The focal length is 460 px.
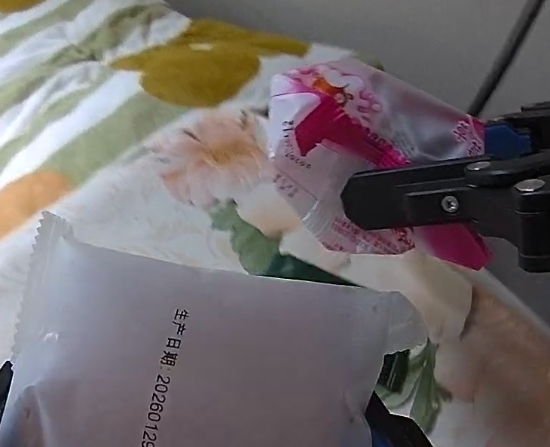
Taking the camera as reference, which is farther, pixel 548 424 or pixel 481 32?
pixel 481 32

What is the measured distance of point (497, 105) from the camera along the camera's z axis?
661 millimetres

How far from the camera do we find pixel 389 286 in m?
0.27

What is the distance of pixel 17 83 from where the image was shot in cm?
61.4

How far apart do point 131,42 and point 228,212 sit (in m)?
0.53

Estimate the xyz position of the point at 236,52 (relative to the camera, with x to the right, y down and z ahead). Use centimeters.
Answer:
(-4.6, -23.4, 60.1)

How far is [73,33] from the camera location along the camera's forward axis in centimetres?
69.8

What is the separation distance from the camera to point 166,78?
0.56 m

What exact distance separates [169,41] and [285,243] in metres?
0.54

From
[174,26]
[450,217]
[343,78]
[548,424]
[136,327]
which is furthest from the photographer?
[174,26]

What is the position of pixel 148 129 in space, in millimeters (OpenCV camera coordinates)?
(-141, -109, 504)

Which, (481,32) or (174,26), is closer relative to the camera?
(481,32)

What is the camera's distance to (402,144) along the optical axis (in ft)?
0.47

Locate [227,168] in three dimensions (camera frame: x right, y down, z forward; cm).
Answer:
(-3.1, -3.7, 30.7)

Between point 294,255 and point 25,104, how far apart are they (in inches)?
20.68

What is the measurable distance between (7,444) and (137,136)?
1.518ft

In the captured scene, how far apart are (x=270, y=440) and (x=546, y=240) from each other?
0.231 ft

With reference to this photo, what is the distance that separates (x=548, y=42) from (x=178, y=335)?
0.68 m

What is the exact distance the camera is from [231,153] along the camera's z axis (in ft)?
1.04

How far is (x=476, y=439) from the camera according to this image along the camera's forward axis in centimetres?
21.8

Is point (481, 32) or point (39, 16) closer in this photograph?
point (481, 32)

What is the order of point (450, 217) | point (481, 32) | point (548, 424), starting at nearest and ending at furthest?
point (450, 217) < point (548, 424) < point (481, 32)

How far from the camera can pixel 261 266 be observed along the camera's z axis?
264 millimetres
